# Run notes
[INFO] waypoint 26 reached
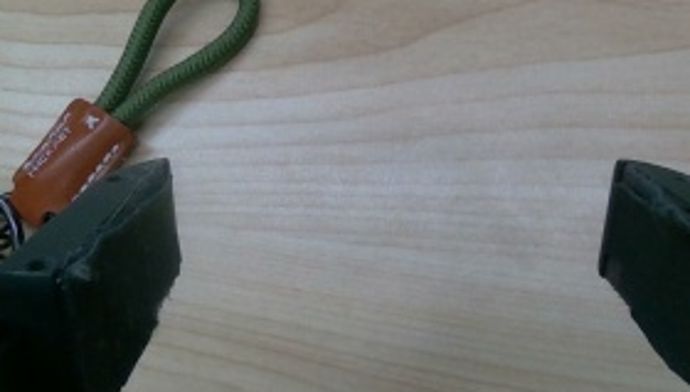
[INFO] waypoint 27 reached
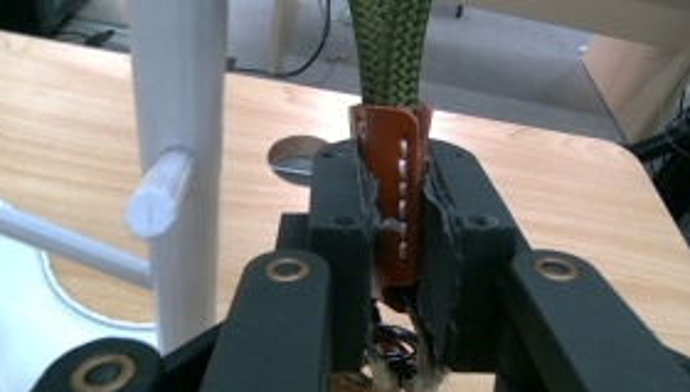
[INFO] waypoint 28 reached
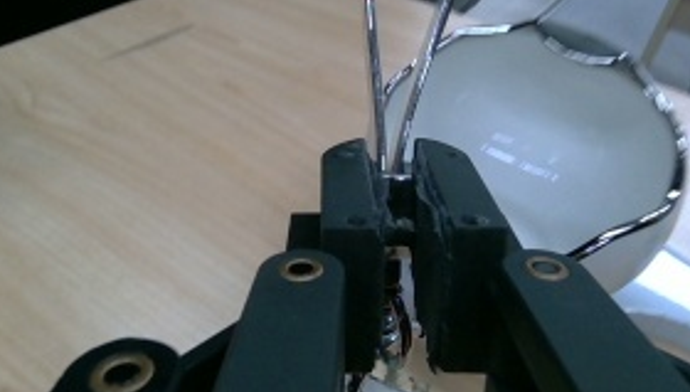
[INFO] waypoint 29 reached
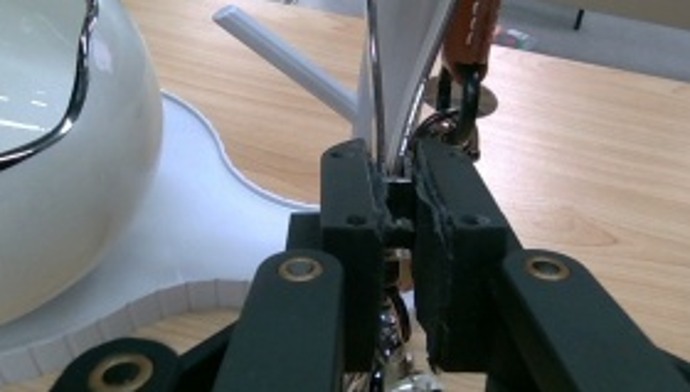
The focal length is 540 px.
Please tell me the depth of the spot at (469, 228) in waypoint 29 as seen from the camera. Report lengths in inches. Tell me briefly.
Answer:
Maybe 3.0 inches.
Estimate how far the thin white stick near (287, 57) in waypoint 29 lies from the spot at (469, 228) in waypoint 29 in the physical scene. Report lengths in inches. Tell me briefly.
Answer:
About 3.6 inches, straight-line.
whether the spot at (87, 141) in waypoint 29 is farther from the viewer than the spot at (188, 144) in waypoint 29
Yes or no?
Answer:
No
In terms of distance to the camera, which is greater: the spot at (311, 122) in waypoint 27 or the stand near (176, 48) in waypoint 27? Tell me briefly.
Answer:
The more distant is the spot at (311, 122) in waypoint 27.
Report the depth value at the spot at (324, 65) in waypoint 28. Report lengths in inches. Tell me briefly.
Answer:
16.9 inches, roughly.
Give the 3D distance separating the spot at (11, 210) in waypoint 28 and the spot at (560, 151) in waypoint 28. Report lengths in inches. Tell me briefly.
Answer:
It's about 11.5 inches.
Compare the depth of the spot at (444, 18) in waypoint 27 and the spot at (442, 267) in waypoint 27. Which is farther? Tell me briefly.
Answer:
My answer is the spot at (444, 18) in waypoint 27.
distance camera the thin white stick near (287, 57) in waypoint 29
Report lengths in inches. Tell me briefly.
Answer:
About 5.8 inches from the camera.
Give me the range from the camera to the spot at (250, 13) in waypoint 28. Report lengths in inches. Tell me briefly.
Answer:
Close to 19.2 inches.
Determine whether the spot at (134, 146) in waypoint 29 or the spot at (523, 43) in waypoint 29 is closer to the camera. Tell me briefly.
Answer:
I'd say the spot at (134, 146) in waypoint 29.
